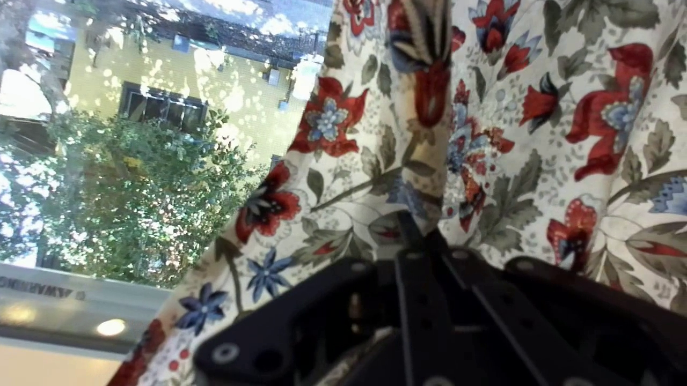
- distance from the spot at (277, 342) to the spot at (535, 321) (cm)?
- approximately 5.9 cm
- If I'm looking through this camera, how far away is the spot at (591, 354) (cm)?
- approximately 10.3 cm
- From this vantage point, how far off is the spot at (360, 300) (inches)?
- approximately 4.7 in
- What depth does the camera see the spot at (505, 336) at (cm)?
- approximately 8.6 cm
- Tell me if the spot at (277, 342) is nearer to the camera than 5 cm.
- nope
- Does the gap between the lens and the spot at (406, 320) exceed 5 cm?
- yep
